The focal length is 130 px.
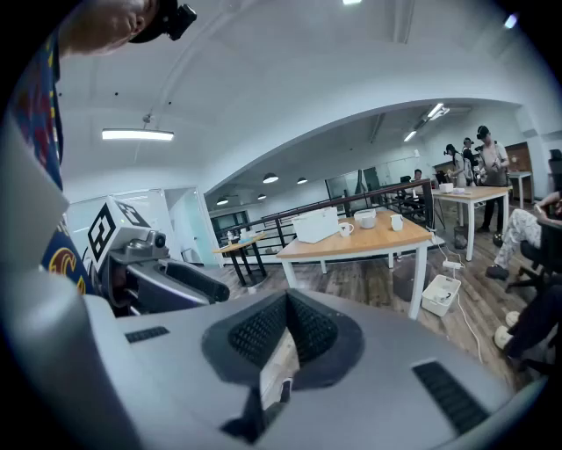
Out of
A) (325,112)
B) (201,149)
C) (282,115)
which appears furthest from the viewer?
(201,149)

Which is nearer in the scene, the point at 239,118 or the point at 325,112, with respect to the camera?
the point at 325,112

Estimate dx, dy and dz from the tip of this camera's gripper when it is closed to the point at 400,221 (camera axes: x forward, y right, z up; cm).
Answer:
(56.8, 72.2, 6.7)

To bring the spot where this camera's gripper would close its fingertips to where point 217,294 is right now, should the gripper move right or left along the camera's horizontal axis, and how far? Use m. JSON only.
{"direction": "left", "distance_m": 0.087}

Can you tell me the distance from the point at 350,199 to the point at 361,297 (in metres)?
1.323

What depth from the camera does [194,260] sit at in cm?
409.1

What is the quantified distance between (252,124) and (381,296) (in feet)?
11.081

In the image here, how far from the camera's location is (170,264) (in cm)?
15.0

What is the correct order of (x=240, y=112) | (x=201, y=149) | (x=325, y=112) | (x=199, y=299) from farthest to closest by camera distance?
1. (x=201, y=149)
2. (x=240, y=112)
3. (x=325, y=112)
4. (x=199, y=299)

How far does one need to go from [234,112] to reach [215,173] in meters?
1.502

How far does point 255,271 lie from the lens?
2.543 metres

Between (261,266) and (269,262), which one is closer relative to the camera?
(261,266)

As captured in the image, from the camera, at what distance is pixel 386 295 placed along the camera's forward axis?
1045 millimetres

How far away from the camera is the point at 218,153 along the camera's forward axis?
2.782m

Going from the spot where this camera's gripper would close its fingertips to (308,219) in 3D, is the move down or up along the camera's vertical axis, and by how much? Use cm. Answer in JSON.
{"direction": "up", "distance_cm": 8.2}

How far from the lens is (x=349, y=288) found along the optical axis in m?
1.379

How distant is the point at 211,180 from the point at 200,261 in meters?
2.683

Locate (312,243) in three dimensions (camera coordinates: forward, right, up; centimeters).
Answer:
(100.3, 19.6, -15.3)

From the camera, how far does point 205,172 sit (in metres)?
3.135

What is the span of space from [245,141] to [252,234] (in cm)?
190.1

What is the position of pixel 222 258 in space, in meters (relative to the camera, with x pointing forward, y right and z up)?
(3.505, -1.854, -1.026)

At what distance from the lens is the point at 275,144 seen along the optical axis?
209.9 cm

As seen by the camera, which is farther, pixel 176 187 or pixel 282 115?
pixel 176 187

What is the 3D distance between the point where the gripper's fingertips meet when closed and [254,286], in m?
2.202

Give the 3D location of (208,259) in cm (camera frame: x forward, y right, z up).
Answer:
(356.8, -237.2, -110.4)

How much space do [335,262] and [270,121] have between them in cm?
274.8

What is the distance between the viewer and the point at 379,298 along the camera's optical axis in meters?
1.057
